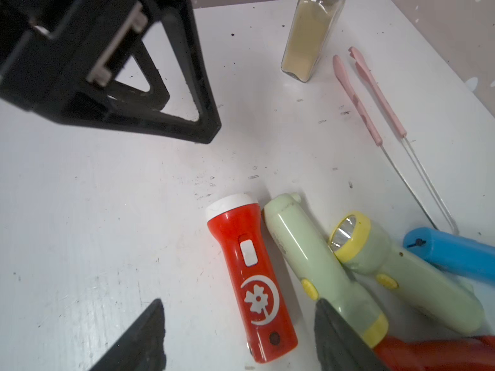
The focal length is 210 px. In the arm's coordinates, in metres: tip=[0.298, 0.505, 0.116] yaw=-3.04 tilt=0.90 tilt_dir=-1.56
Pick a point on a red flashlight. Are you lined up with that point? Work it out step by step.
Red flashlight: pixel (250, 273)
Where the gripper would land if it went straight down: (227, 302)
Gap right in the image ≈ 0.014 m
Gap up in the image ≈ 0.020 m
Image right, in the arm's axes = (cos(yaw), sin(yaw)) = (cos(-3.04), sin(-3.04)) = (-0.995, -0.101)
Image up, in the arm's axes = (-sin(yaw), cos(yaw)) = (0.101, -0.995)
Move = gap right × image right + gap up × image up = 0.014 × (-0.995, -0.101) + 0.020 × (0.101, -0.995) = (-0.012, -0.021) m
Goal = tip + move = (0.298, 0.505) + (-0.012, -0.021) = (0.286, 0.484) m
Length of the move = √((-0.012)² + (-0.021)²) = 0.024 m
Lined up (within 0.02 m)? 0.024 ≥ 0.02, so no
